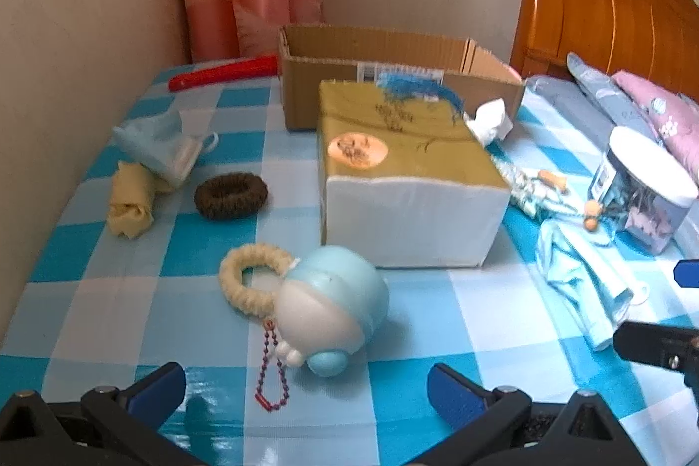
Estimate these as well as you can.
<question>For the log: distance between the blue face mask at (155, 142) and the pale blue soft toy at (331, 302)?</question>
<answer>0.156 m</answer>
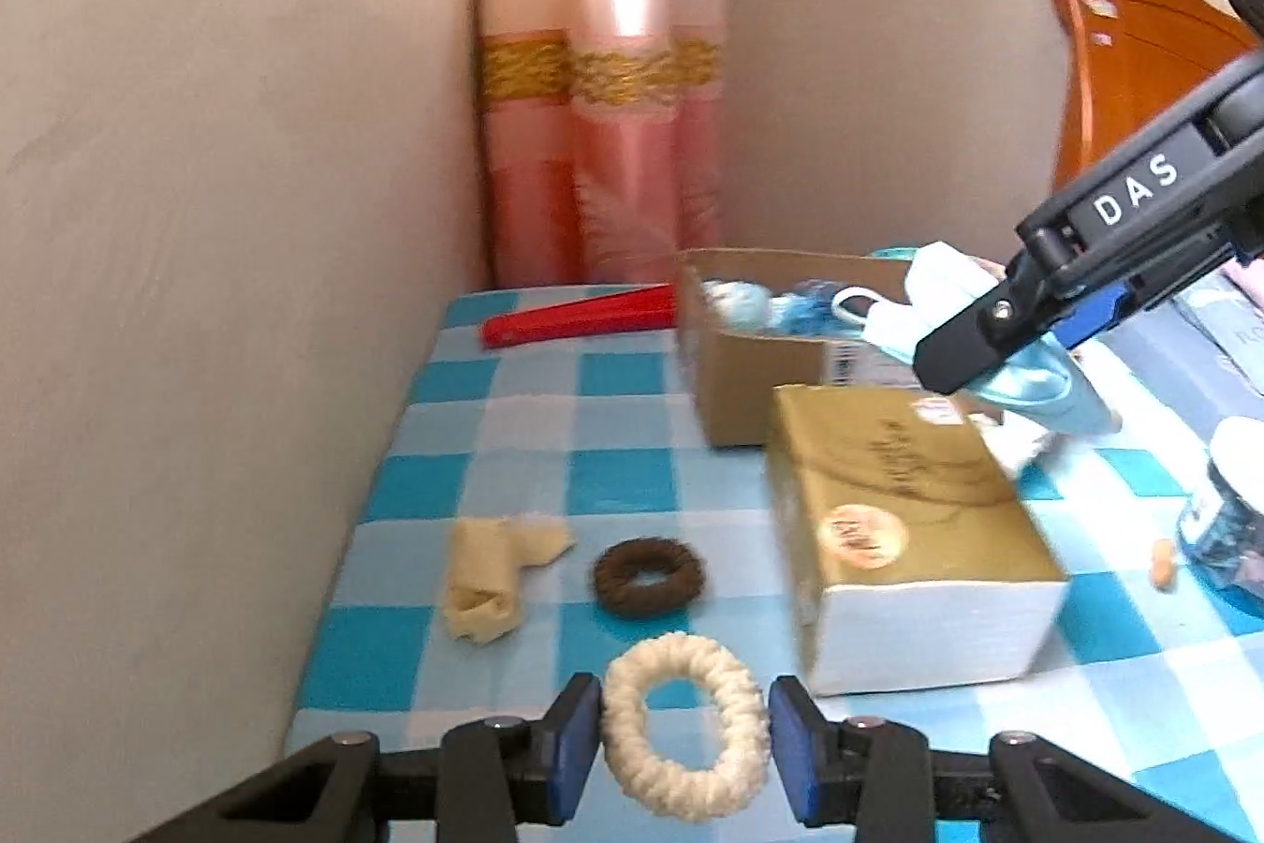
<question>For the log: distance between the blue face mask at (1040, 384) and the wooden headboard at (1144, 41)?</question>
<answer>1.269 m</answer>
